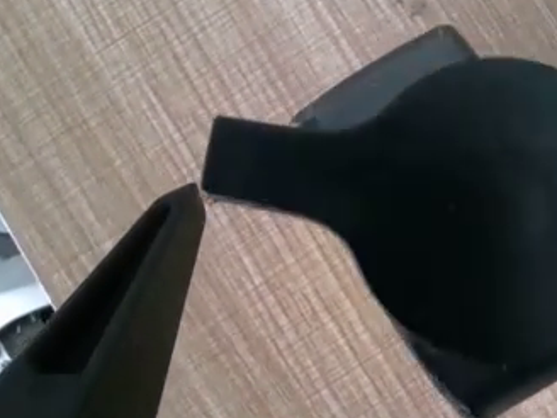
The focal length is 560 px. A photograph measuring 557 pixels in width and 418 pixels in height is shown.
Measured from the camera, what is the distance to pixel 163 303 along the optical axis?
10.3 cm

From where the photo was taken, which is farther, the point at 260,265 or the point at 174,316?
the point at 260,265

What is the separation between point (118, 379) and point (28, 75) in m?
0.158

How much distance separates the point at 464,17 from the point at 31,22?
15.0 centimetres

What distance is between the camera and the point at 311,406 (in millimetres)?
183

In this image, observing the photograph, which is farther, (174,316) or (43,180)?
(43,180)

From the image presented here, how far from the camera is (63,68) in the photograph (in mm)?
208

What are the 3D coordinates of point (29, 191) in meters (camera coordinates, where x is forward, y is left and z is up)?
(0.207, 0.083, 0.006)

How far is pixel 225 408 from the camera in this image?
0.617ft

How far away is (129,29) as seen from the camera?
205 mm

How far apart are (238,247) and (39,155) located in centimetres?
7.6

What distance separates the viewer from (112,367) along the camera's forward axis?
0.082 metres

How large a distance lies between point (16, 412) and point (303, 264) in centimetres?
12.0

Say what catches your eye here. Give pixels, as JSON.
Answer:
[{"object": "black cap", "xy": [488, 248]}]

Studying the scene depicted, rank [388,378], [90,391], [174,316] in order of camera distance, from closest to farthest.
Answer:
[90,391] → [174,316] → [388,378]

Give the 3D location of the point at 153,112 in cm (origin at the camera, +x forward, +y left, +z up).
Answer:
(20.1, 4.1, 3.3)

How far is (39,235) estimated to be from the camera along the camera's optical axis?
205 mm

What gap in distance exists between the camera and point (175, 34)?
20.2cm
